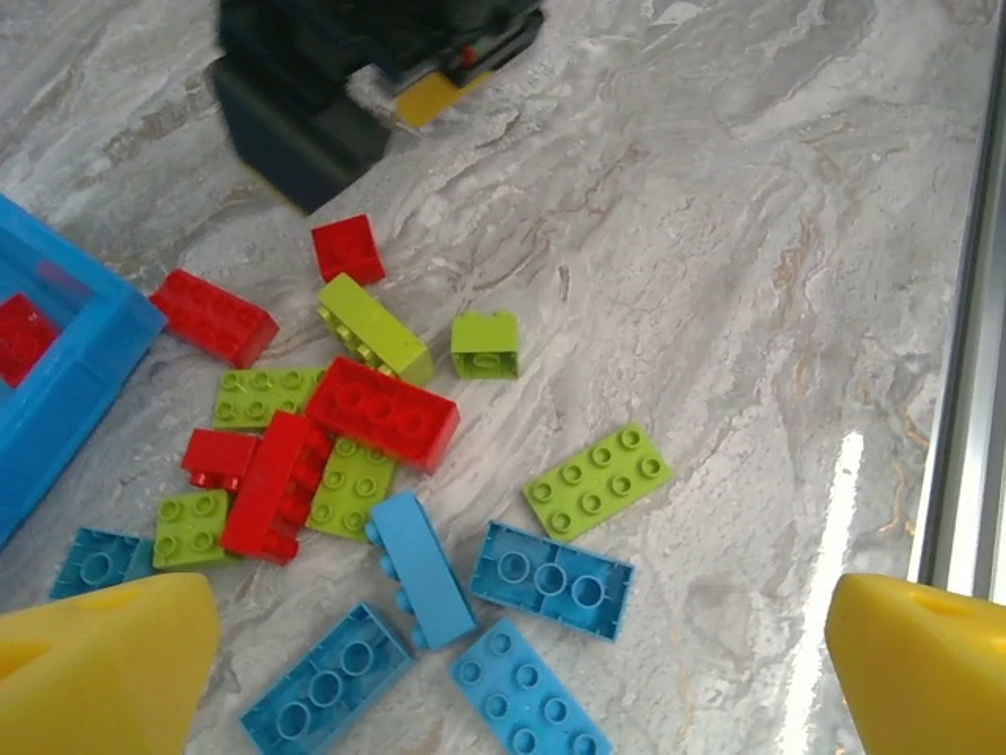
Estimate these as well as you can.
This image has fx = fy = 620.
Could you tell me the width of the red lego located at x=231, y=329? Measure in cm. ~3.2cm.
Please, the length of the blue brick located at x=554, y=581? Measure in cm. ~6.3cm.
How wide does the blue brick located at x=554, y=581 measure? Measure in cm. ~3.0cm.
will need to grip the lime green lego located at x=620, y=471, how wide is it
Measure in cm. ~3.1cm.
What would the lime green lego located at x=620, y=471 measure tip to tip? Measure in cm. ~6.2cm.
What's the physical length of the red lego located at x=231, y=329? Measure in cm. ~6.6cm.
Could you tell me how far apart the blue brick located at x=554, y=581 and the red lego located at x=231, y=329 really are? Measure in cm. ~20.5cm.
